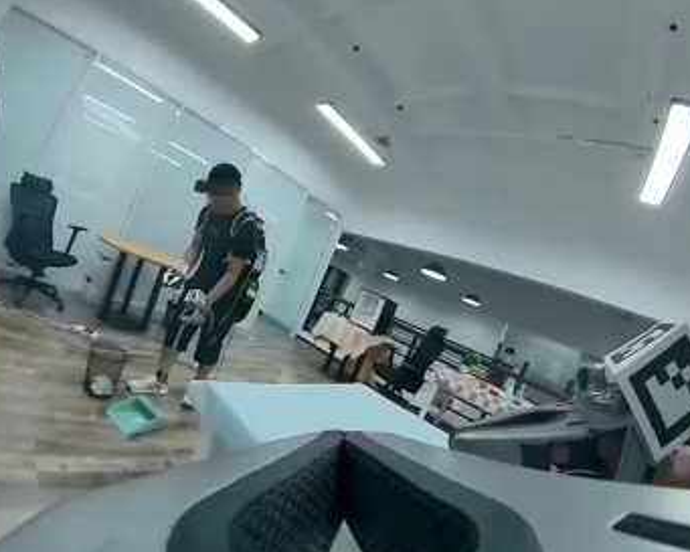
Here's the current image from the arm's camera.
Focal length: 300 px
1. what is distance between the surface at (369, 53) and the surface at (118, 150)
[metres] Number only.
2.96
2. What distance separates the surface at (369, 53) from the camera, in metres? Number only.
3.10
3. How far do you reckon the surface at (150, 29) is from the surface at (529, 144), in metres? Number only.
4.86
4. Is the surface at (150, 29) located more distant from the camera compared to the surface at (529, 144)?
nope
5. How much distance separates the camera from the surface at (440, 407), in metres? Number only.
3.22
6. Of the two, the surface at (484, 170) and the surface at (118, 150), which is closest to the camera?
surface at (118, 150)
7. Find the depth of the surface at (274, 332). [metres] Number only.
4.86
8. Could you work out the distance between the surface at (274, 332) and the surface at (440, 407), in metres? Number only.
2.83
